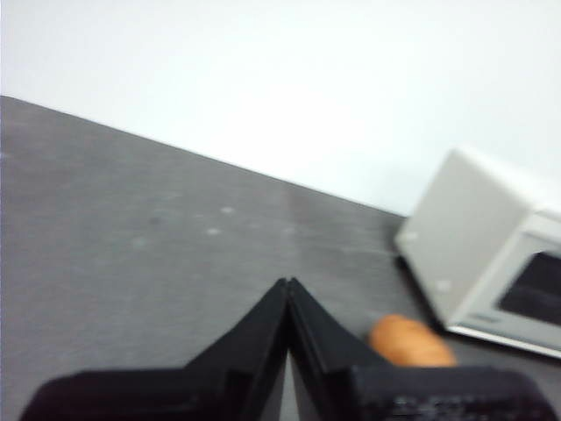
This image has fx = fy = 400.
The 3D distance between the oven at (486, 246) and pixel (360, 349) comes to 434 mm.
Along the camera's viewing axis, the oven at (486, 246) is 462 mm out.
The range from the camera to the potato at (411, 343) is 398 mm.
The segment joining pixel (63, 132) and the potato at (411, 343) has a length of 584 mm.
